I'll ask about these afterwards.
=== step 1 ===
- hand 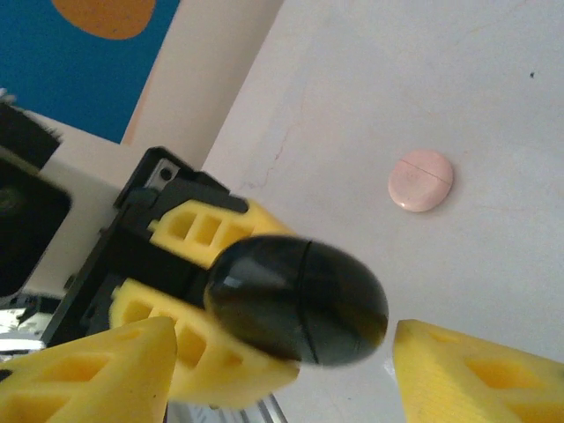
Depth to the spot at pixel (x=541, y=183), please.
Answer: The depth is 21.5 cm.
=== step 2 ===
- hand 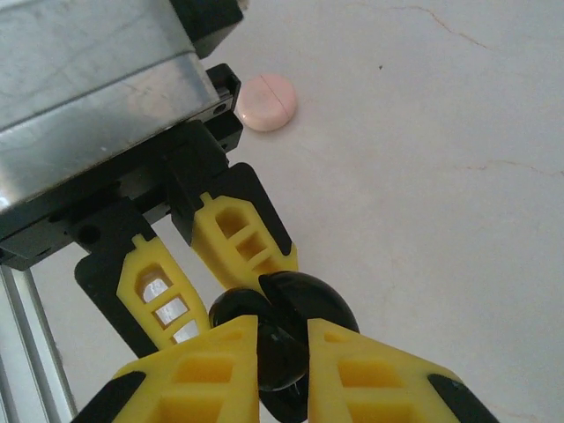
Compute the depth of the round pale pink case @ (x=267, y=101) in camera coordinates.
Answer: Looks like 27.8 cm.
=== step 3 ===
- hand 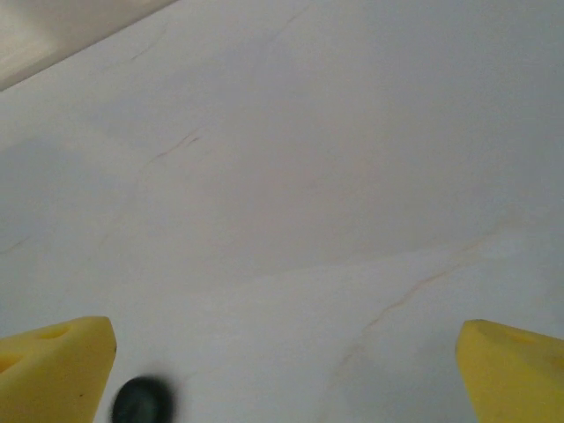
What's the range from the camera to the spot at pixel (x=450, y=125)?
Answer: The camera is 24.2 cm from the spot at pixel (x=450, y=125).
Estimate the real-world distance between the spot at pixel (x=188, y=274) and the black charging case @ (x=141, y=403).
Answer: It comes to 9.8 cm.
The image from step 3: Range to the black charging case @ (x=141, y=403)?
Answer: I'd say 24.8 cm.
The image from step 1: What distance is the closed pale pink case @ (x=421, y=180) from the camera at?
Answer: It's 25.9 cm away.
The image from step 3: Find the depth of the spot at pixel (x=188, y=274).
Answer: I'd estimate 28.6 cm.
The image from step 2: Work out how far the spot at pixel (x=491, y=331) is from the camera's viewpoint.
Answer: Somewhere near 22.3 cm.
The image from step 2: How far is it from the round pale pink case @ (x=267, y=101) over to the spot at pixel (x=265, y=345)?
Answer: About 22.1 cm, straight-line.
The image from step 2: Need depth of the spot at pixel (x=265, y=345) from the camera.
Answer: Close to 9.6 cm.
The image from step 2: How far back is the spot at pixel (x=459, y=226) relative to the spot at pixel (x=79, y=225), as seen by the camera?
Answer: I'd say 14.3 cm.
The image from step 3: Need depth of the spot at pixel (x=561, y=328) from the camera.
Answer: The camera is 18.1 cm from the spot at pixel (x=561, y=328).
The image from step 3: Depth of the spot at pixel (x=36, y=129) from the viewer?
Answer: 46.5 cm, roughly.
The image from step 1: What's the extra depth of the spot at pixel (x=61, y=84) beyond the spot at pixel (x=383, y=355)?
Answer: My estimate is 26.1 cm.
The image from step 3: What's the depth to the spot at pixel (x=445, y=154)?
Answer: Its depth is about 23.6 cm.
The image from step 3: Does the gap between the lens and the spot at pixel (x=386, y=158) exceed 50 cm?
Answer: no
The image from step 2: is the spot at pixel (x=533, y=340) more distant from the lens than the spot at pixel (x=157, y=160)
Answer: yes
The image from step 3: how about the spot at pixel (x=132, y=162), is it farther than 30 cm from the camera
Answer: yes
